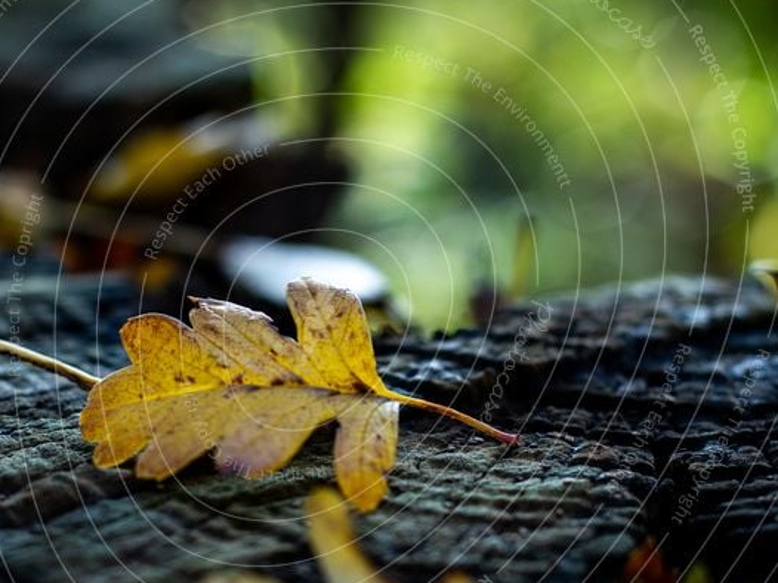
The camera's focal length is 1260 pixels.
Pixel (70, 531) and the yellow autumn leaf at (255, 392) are 1.2 in apart.
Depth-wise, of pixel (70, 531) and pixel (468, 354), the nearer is pixel (70, 531).
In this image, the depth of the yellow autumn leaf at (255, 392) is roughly 6.8 in.
